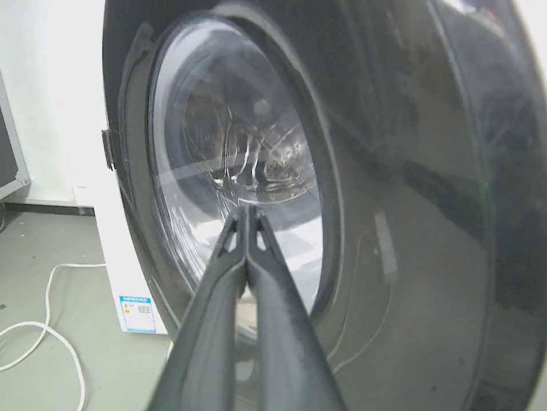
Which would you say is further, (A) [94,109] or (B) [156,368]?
(B) [156,368]

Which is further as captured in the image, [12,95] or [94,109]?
[12,95]

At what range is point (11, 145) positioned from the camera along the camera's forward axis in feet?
3.062

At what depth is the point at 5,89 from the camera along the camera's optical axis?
0.871 metres

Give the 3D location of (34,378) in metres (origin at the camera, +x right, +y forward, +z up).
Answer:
(-0.498, 0.532, -0.363)

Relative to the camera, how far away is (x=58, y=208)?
1.098 metres

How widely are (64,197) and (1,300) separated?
1.613 ft

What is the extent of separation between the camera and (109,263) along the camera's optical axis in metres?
0.531

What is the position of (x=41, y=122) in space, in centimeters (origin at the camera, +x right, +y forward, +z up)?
(-84.9, 93.4, 30.3)

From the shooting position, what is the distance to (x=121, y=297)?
1.877ft

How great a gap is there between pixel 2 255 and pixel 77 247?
0.242 metres

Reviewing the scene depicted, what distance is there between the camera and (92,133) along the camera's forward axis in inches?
16.20

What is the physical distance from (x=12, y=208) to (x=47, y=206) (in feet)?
0.543

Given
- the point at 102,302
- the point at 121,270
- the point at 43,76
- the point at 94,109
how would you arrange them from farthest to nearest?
the point at 43,76, the point at 102,302, the point at 121,270, the point at 94,109

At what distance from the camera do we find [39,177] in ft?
3.378

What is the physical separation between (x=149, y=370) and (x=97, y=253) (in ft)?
1.649

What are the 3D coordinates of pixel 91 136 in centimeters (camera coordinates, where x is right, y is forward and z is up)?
(-28.7, 41.3, 10.9)

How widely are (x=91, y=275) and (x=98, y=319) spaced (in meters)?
0.190

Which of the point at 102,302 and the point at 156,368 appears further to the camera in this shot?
the point at 102,302

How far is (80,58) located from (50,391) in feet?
2.057

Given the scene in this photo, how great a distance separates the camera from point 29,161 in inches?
39.33

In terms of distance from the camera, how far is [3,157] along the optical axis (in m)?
0.909

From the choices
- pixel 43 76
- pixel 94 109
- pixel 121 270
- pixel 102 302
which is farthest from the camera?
pixel 43 76
